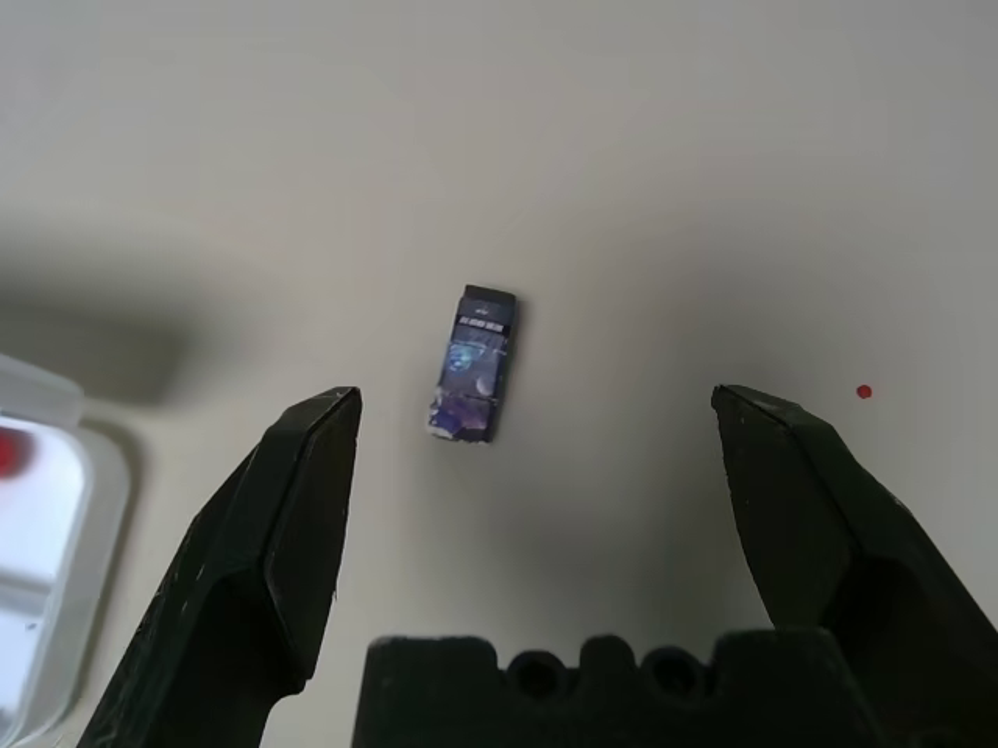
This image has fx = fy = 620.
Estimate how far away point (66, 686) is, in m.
0.17
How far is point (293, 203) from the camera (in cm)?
18.7
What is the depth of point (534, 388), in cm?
17.7
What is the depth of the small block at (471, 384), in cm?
16.9
